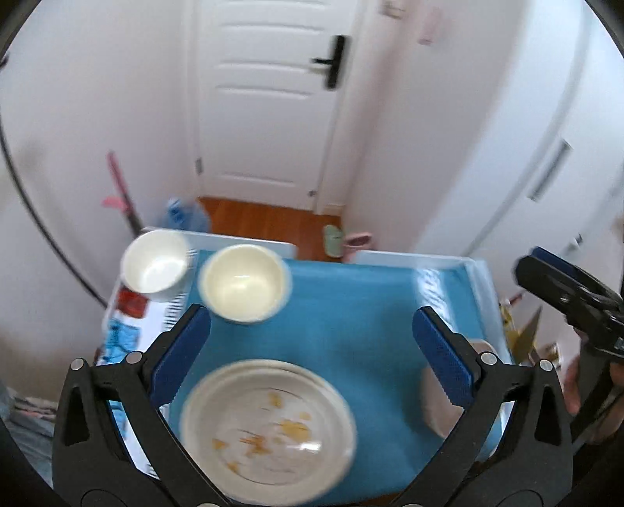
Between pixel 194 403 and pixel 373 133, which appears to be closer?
pixel 194 403

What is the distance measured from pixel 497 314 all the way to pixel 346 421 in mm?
366

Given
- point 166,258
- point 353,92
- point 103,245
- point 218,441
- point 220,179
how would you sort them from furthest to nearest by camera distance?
1. point 220,179
2. point 353,92
3. point 103,245
4. point 166,258
5. point 218,441

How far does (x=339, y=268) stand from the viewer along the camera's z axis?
1.462 ft

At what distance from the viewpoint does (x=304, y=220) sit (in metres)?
1.705

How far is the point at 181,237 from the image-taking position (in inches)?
14.17

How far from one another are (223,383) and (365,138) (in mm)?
1266

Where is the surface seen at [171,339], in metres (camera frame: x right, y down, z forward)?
(-0.053, 0.035, 0.077)

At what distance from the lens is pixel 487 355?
6.5 cm

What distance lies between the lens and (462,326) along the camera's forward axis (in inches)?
15.56

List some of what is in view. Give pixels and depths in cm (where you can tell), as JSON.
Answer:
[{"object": "small desk", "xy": [478, 273]}, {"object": "blue cloth", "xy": [351, 324], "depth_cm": 38.6}]

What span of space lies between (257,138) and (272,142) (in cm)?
9.0

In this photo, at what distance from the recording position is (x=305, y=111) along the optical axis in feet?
3.569

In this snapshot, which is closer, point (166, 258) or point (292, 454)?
point (292, 454)

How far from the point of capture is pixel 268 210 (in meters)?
1.711

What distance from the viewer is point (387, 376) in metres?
0.330

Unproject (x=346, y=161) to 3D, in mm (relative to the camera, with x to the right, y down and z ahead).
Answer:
(213, -499, 1311)

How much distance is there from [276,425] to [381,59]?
4.209 ft
